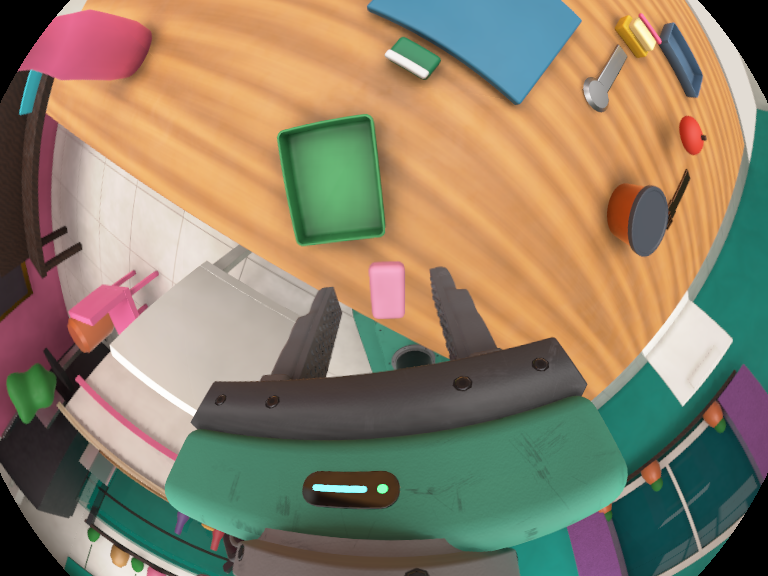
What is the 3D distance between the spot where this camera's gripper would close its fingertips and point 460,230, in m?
0.18

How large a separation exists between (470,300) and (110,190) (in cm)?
206.7

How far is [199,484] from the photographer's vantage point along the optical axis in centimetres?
3.7

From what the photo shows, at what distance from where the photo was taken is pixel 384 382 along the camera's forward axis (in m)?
0.06

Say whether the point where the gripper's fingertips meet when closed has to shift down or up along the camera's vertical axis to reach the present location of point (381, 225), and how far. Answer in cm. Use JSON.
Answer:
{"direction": "up", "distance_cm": 7.4}

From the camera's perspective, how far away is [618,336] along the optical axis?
0.38 metres

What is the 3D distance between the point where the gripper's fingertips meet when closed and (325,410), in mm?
101

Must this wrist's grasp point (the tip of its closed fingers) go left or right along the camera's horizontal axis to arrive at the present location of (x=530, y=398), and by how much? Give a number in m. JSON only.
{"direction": "right", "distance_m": 0.032}

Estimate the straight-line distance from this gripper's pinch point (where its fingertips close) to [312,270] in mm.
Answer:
192

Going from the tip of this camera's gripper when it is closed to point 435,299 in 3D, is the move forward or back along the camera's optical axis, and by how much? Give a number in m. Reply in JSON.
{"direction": "back", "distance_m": 0.022}

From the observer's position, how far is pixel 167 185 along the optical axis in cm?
25.5

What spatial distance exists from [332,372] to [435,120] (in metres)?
1.49

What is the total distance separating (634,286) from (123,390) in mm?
2992

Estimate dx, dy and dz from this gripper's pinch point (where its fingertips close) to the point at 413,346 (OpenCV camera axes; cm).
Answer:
(12.5, 24.5, 90.8)

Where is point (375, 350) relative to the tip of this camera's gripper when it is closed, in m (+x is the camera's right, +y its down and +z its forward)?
(-0.041, 0.302, 1.072)

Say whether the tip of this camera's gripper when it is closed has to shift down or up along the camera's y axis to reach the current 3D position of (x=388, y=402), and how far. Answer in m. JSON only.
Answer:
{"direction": "down", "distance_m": 0.025}

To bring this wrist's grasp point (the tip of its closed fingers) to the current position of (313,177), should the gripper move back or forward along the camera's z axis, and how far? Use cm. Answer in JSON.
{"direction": "forward", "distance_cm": 10.9}

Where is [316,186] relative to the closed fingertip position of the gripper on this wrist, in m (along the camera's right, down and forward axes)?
(-0.076, -0.116, 0.114)

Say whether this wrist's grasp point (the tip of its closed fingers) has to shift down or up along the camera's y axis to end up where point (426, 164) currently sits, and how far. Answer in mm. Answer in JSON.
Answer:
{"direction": "up", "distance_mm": 138}

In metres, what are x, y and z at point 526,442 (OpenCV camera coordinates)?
(0.027, 0.030, 0.038)
